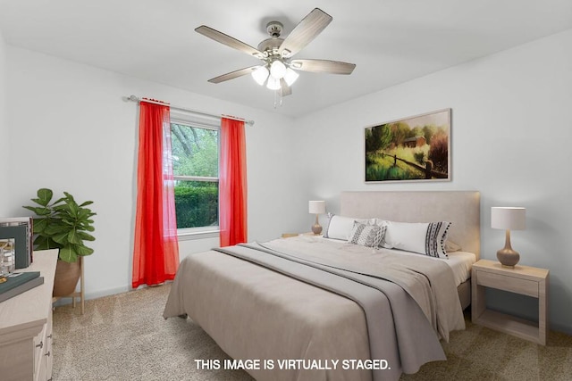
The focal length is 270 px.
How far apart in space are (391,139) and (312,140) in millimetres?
1517

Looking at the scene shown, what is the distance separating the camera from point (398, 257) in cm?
256

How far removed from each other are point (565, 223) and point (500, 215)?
1.86 feet

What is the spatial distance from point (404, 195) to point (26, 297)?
137 inches

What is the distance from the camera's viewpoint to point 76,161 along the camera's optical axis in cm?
303

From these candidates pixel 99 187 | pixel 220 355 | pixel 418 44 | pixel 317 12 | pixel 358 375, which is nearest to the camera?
pixel 358 375

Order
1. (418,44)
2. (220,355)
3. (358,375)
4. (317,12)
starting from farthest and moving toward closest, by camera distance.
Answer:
(418,44)
(220,355)
(317,12)
(358,375)

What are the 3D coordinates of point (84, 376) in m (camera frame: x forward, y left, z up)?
(1.84, 1.38, -1.28)

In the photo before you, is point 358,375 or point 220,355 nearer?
point 358,375

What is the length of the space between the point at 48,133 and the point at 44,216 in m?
0.89

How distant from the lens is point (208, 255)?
2.57 meters

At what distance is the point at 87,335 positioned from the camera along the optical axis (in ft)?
7.68

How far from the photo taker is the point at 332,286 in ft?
5.56

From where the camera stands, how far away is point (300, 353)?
1.34m

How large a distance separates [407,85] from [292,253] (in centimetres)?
266

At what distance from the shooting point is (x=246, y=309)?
174 centimetres

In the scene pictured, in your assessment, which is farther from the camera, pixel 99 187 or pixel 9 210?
pixel 99 187

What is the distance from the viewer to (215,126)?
4.20 metres

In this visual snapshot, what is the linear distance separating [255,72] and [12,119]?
2.54 metres

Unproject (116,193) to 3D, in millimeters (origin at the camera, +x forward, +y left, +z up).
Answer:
(3285, 2071, -33)

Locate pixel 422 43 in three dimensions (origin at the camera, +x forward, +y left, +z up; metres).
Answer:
(2.61, -1.33, 1.43)

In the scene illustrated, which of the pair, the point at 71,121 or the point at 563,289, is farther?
the point at 71,121

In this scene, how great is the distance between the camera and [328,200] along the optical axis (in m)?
4.60
